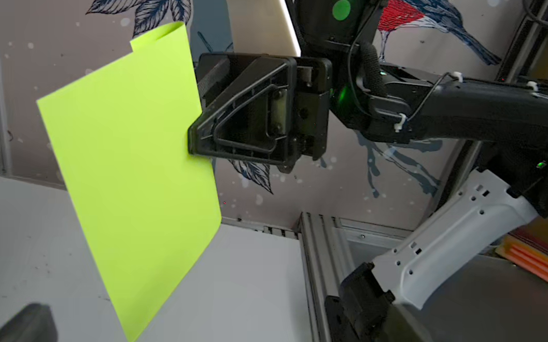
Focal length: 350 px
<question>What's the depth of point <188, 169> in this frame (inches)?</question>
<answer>7.2 inches.</answer>
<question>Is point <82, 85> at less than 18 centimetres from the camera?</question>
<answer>Yes.</answer>
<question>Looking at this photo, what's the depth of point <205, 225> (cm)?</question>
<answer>20.9 centimetres.</answer>
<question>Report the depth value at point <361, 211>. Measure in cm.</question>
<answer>87.5 centimetres.</answer>
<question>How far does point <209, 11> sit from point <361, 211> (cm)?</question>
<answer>54.8 centimetres.</answer>
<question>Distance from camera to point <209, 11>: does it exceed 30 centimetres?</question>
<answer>Yes.</answer>
